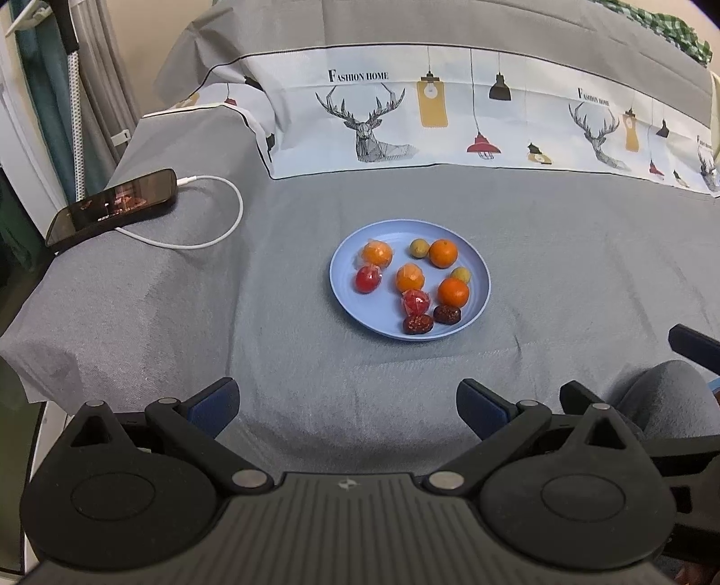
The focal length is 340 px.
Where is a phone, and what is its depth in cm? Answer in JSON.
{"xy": [151, 195], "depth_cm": 29.1}
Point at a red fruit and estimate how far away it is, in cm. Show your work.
Pixel: (368, 277)
Edge pixels: (368, 264), (368, 292)
Size in pixels = 292 - 264 = 28 px
Actual size: about 3.4 cm
Distance from the camera = focal length * actual size / size in pixels = 340 * 3.4 / 28 = 41.3 cm
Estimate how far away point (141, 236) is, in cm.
27.4
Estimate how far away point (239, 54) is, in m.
0.534
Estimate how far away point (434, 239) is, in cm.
46.1
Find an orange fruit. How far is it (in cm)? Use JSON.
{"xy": [453, 293], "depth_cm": 38.4}
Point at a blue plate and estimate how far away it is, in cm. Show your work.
Pixel: (378, 309)
Edge pixels: (329, 266), (489, 294)
Size in pixels = sqrt((489 - 329)^2 + (294 - 266)^2) = 162 px
Actual size: about 20.3 cm
Distance from the camera = focal length * actual size / size in pixels = 340 * 20.3 / 162 = 42.6 cm
